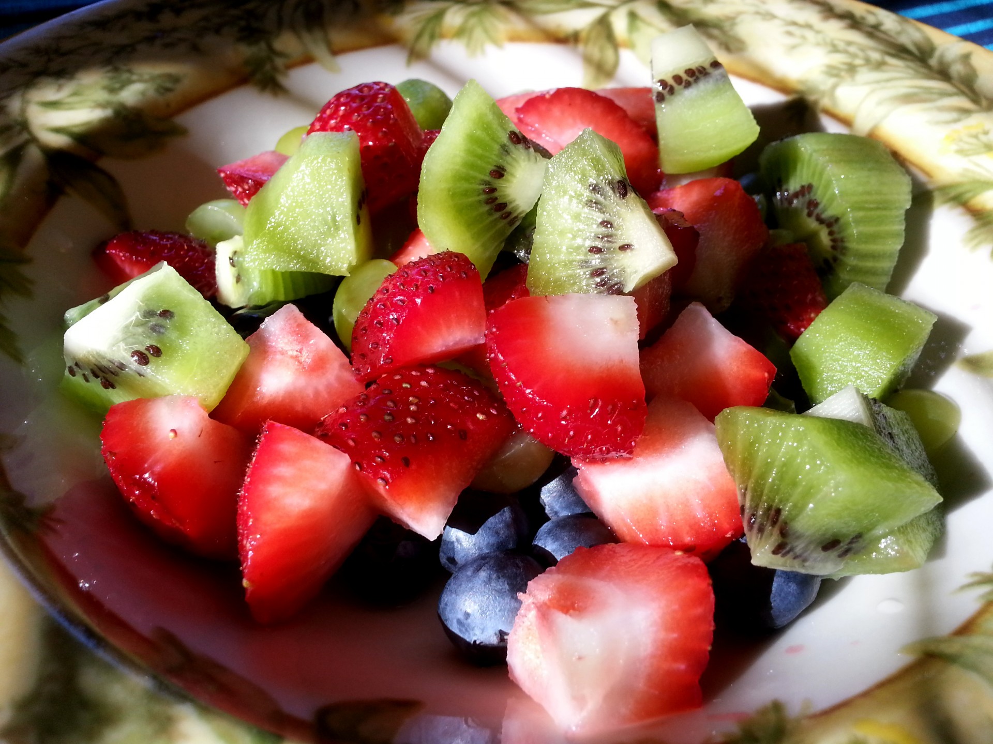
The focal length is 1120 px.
Input: How far is it from the kiwi chunk near (x=816, y=488) over to the green grape near (x=358, y=295), in millimetres? Just the number.
Output: 78
Input: Any idea how far the strawberry slice near (x=295, y=521) is from the blueberry near (x=484, y=603), in millimetres? Just the number.
Output: 29
Input: Work out how far the strawberry slice near (x=295, y=521) is from the camera's viewpoint. [millimetres] Just the number.
Output: 156
Input: Distance between point (x=674, y=14) and point (x=631, y=632) please
[millimetres] Just the number.
Output: 155
Input: How far is the blueberry near (x=484, y=603) from where the picture was taken, in millimetres? Just the number.
Output: 159
Input: Could you estimate how far point (x=190, y=346) is from the camera, in millimetres? Just the number.
Output: 169
Input: Depth of point (x=674, y=14) from the viewer, in millimetres? Just the number.
Output: 249
